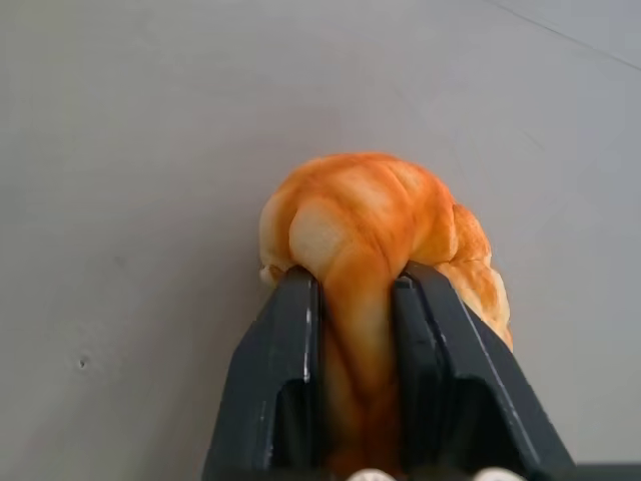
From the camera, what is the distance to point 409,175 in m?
0.095

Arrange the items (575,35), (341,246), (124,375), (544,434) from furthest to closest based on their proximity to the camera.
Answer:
(575,35) → (124,375) → (341,246) → (544,434)

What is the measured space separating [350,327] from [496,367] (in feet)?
0.080

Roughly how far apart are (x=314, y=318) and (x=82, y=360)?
0.070m

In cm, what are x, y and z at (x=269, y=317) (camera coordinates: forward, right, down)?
(6.7, -0.7, 1.3)

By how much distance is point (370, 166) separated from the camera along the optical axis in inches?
3.56

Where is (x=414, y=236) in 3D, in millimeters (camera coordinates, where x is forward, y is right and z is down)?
(87, 22, -1)

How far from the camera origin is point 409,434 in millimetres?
65

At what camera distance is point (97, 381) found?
0.321ft

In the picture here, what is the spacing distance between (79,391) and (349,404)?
0.232ft

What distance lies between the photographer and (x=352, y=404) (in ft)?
0.225

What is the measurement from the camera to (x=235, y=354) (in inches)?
2.48

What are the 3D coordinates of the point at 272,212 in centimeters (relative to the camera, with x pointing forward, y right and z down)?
(9.2, -1.0, -0.6)

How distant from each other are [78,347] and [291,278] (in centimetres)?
6.5

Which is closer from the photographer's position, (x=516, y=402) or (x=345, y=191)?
(x=516, y=402)

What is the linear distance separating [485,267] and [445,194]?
0.022 meters

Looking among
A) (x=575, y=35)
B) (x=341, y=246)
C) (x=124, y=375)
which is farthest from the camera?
(x=575, y=35)

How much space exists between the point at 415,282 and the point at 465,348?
0.018m

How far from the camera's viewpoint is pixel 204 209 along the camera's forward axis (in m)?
0.120

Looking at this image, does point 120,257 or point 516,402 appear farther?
point 120,257

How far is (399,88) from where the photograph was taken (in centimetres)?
17.8

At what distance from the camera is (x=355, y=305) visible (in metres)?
0.072

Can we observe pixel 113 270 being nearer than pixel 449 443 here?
No
